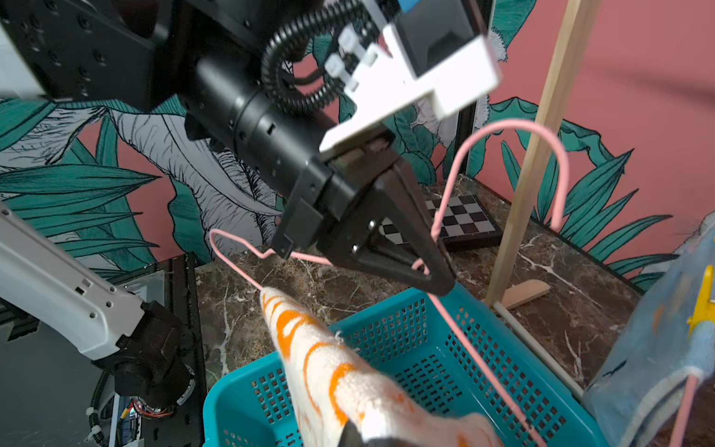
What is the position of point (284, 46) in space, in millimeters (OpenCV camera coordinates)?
(-36, -79, 161)

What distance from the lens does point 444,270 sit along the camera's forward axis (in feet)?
0.613

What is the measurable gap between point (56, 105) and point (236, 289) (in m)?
0.372

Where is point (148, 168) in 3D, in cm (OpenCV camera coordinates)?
(-37.9, -8.9, 58.4)

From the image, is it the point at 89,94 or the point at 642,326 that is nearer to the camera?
the point at 89,94

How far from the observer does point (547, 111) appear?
1.076 feet

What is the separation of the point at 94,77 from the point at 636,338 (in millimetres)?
539

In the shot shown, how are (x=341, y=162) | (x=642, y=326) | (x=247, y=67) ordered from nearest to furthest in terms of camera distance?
(x=341, y=162), (x=247, y=67), (x=642, y=326)

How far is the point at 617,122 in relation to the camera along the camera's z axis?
543 mm

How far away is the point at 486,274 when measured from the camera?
0.585 meters

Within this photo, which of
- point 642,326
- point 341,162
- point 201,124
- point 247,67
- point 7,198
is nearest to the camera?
point 341,162

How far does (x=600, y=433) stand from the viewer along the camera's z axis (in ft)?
0.901

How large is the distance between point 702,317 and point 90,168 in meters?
0.781

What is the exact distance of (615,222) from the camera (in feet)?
1.884

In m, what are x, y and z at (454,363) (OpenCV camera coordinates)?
(0.142, 0.191, 0.440)

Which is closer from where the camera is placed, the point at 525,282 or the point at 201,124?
the point at 201,124

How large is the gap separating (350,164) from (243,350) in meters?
0.440

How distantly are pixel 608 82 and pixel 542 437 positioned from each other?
0.535m

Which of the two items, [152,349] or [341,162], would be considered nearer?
[341,162]

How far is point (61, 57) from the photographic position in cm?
17.2

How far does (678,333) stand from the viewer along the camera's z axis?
25.1 cm

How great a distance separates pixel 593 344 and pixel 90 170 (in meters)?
0.854

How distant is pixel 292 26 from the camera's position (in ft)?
0.521
